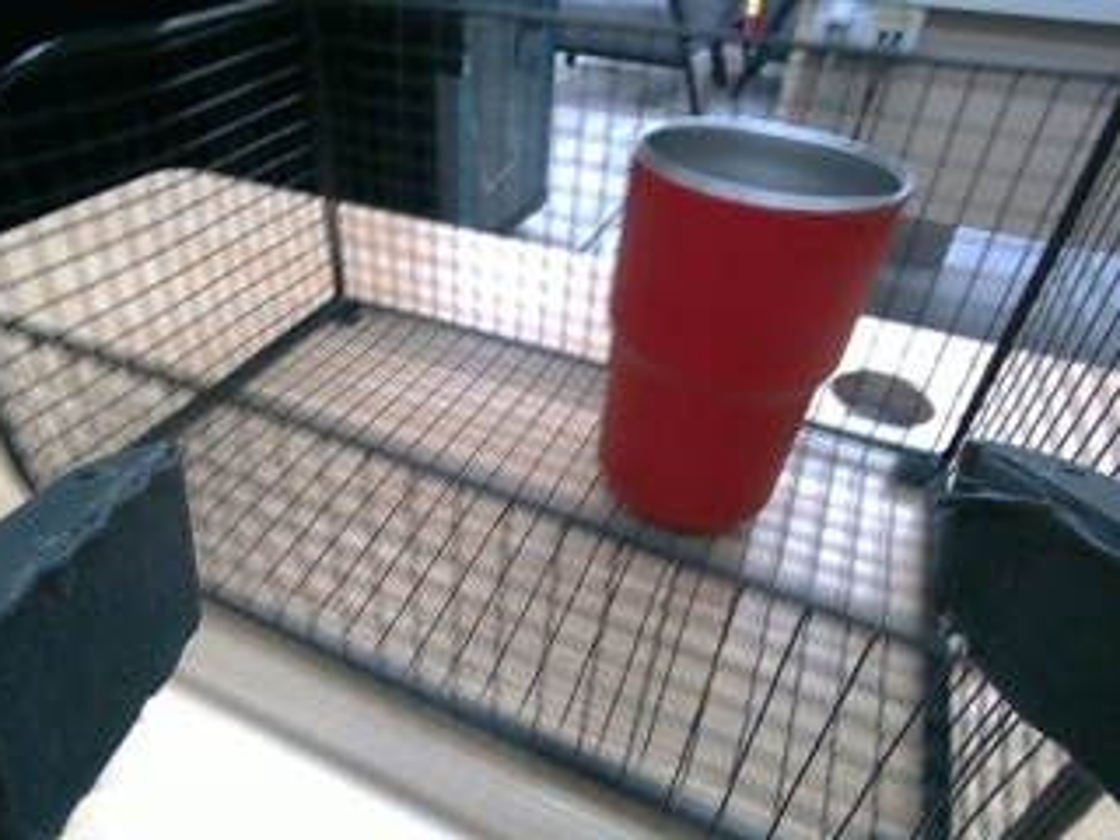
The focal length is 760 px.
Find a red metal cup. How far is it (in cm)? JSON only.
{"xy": [736, 316], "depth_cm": 22.6}
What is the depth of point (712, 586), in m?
0.281
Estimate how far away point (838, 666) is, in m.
0.253
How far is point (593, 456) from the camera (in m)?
0.338
